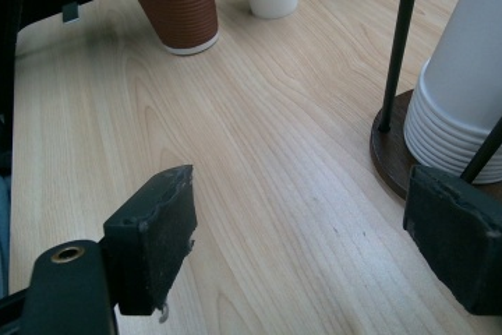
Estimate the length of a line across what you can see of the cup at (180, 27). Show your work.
True size ≈ 6.1 cm
Opposite edges: (154, 27), (216, 27)
Size in the image = 216 - 154 = 62 px
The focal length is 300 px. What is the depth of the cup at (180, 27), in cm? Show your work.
Depth = focal length · true size / size in the image = 300 · 6.1 / 62 = 29.5 cm
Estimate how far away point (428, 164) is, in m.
0.189
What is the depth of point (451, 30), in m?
0.144
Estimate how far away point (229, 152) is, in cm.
23.7
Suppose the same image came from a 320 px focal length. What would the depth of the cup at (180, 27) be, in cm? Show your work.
Depth = focal length · true size / size in the image = 320 · 6.1 / 62 = 31.5 cm
